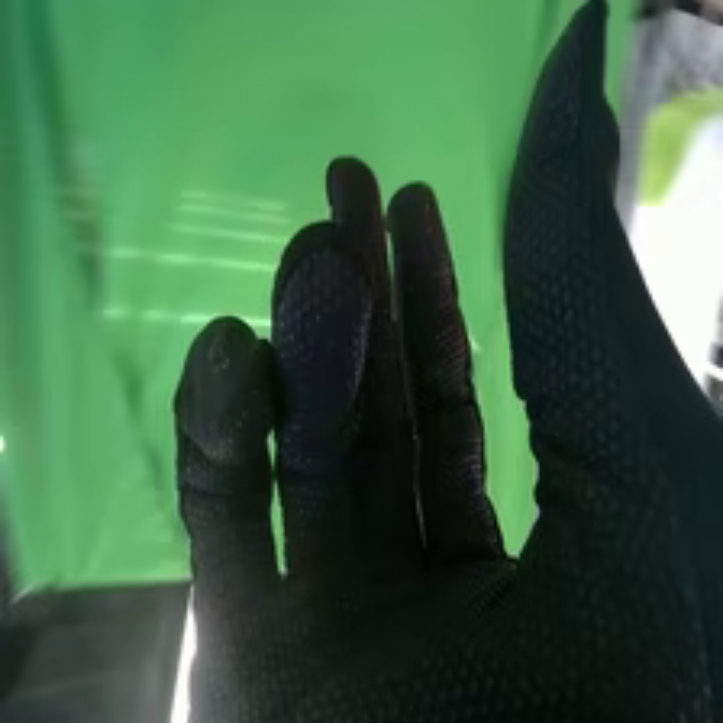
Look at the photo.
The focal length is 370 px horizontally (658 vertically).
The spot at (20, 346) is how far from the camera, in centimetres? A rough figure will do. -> Around 104 cm
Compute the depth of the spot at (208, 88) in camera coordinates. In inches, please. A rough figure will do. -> Around 39 in
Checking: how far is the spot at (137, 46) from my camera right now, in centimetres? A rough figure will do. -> Around 94 cm
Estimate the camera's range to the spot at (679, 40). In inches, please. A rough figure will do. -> Around 84 in
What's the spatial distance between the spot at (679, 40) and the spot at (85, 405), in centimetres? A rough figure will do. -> Around 312 cm
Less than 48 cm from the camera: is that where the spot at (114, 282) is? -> No
